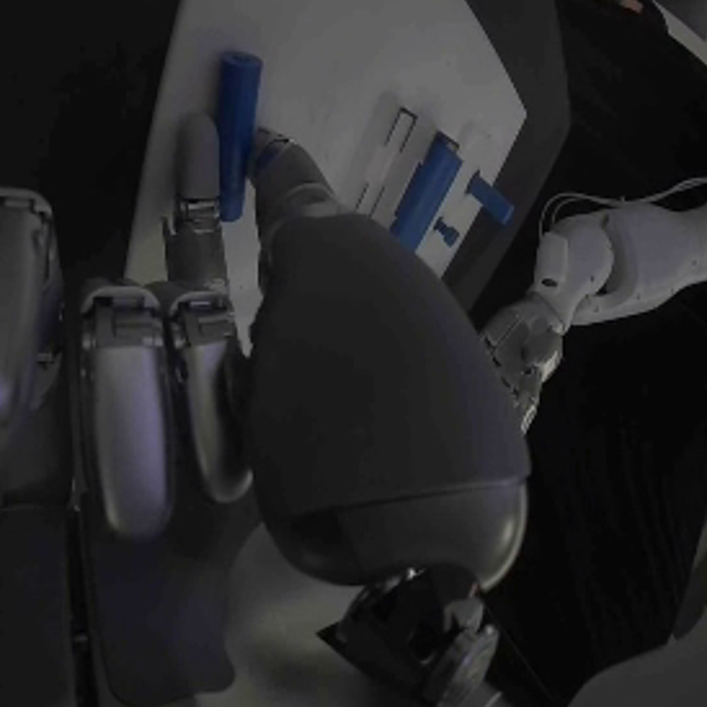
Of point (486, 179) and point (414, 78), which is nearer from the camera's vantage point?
point (414, 78)

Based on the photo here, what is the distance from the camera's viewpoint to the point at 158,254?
12.2 cm

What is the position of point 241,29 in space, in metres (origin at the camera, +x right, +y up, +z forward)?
(-0.033, 0.085, 0.088)

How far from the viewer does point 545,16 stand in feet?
0.842

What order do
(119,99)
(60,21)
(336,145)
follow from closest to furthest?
(60,21)
(119,99)
(336,145)

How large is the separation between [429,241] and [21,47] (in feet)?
1.017

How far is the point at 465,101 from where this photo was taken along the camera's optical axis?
0.224m

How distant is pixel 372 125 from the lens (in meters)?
0.168

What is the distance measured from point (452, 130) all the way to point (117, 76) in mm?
229

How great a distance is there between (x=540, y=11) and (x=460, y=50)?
15.8 cm

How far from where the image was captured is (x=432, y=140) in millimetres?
186

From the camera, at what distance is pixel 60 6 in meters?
0.046

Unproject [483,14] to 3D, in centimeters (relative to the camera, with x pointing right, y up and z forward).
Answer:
(10.0, 16.9, 18.1)

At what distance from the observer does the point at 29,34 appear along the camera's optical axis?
44 mm

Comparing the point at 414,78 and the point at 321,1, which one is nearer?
the point at 321,1

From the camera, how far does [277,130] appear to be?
127 mm

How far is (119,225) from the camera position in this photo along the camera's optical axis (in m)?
0.103

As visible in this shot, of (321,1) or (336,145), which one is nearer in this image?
(321,1)

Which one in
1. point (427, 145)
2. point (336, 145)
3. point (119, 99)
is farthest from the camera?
point (427, 145)

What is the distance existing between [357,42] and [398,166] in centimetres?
6.8

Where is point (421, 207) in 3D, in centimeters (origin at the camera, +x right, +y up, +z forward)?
(4.3, 6.7, 20.1)

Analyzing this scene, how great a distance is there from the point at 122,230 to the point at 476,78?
24.6 cm

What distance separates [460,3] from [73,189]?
216 mm
